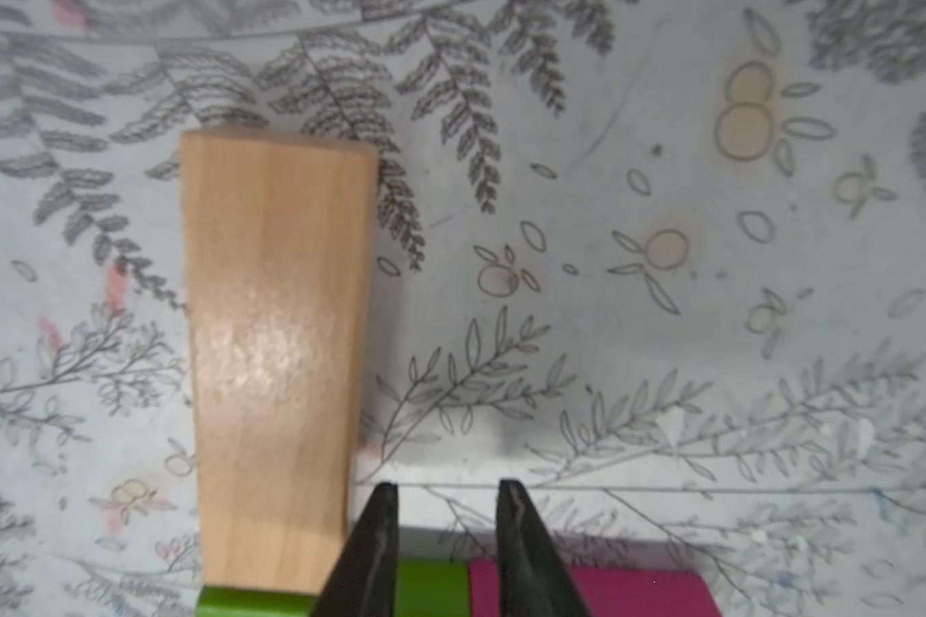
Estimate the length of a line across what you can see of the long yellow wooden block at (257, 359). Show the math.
Real size ≈ 3.0 cm
Edge pixels: (192, 356), (361, 365)
Apparent size = √((361 − 192)² + (365 − 356)²) = 169 px
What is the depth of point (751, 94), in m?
0.084
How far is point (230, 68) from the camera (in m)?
0.080
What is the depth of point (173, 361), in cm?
9.8
